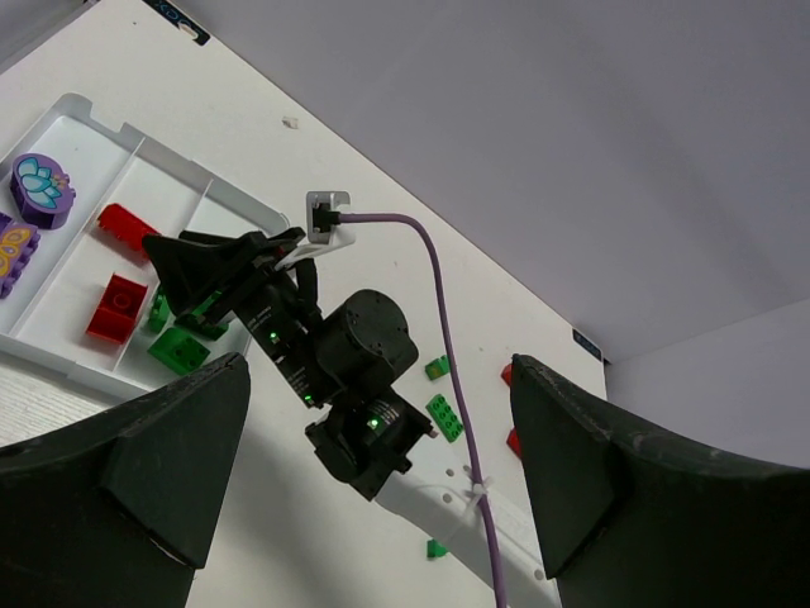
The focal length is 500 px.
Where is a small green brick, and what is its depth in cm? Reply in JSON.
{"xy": [448, 421], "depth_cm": 70.6}
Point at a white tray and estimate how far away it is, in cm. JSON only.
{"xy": [122, 167], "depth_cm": 54.1}
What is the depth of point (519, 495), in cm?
75.4
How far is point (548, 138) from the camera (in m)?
0.75
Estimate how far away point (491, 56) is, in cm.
67.7
